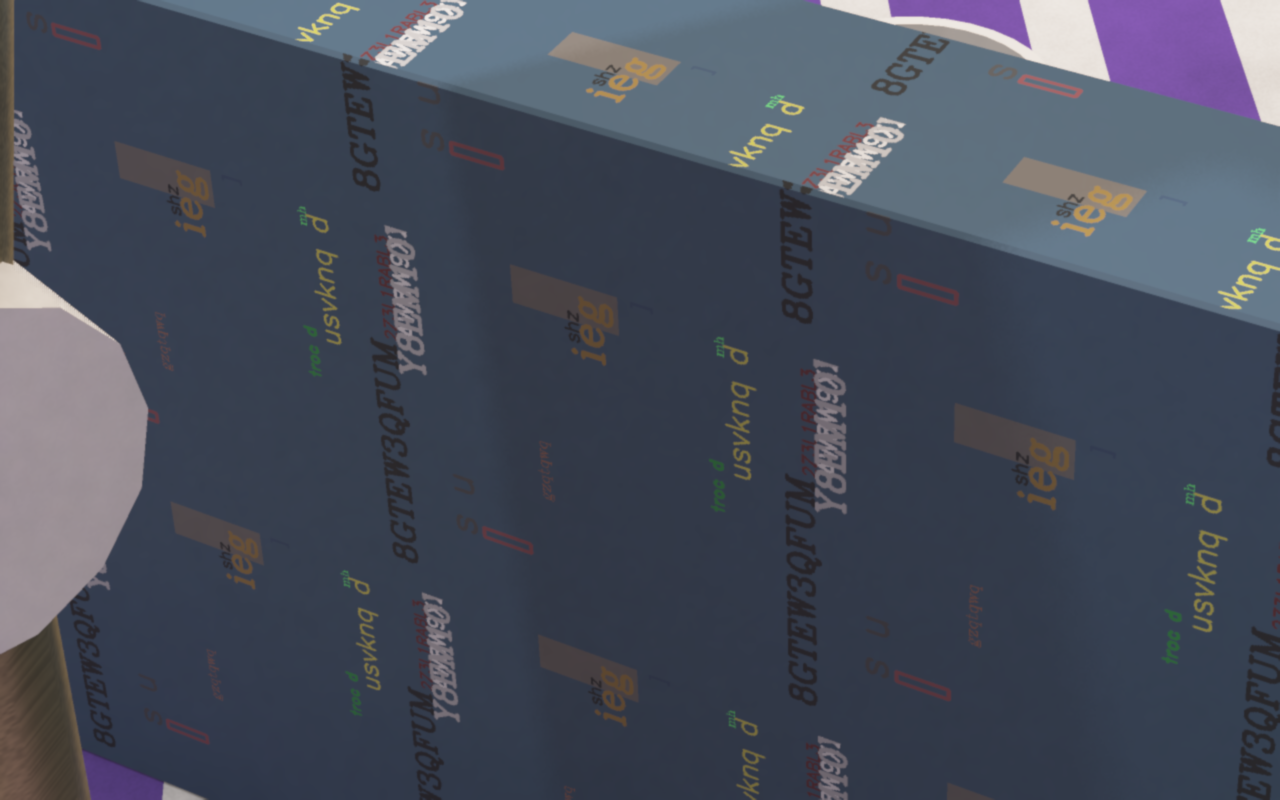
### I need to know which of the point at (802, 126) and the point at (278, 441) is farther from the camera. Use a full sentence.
Of the point at (802, 126) and the point at (278, 441), the one sitting further away is the point at (278, 441).

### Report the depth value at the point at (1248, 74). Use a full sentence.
Seen from the camera, the point at (1248, 74) lies at a depth of 94cm.

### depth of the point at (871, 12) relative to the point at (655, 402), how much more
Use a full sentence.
How much farther the point at (871, 12) is than the point at (655, 402) from the camera: 38cm.

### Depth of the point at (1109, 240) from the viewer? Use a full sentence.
The camera depth at the point at (1109, 240) is 54cm.

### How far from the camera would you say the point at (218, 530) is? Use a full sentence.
Relative to the camera, the point at (218, 530) sits at a depth of 68cm.

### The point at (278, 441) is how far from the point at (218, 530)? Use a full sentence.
Going straight from the point at (218, 530) to the point at (278, 441) covers 3cm.

